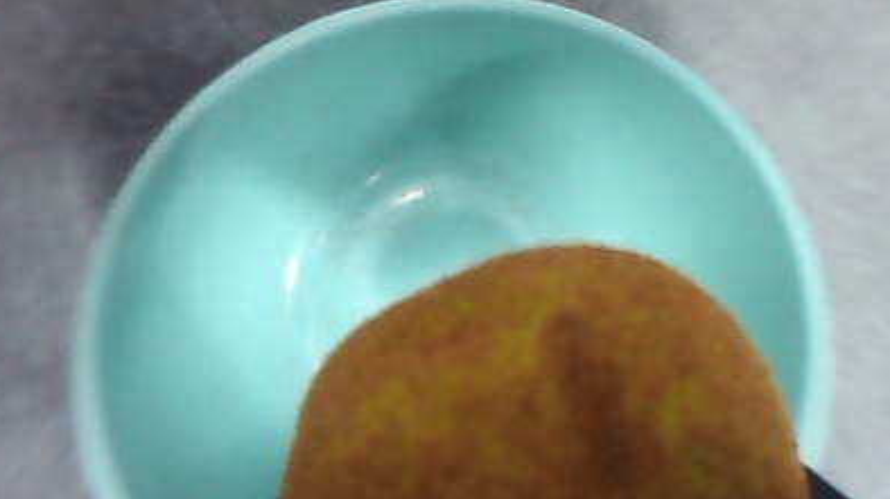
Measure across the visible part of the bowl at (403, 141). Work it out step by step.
Physical size ≈ 12.2 cm
Edges: (77, 333), (786, 193)
Size in pixels = √((786 − 77)² + (333 − 193)²) = 723 px
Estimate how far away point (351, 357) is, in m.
0.10
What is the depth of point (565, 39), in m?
0.17
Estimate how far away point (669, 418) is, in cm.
9.0
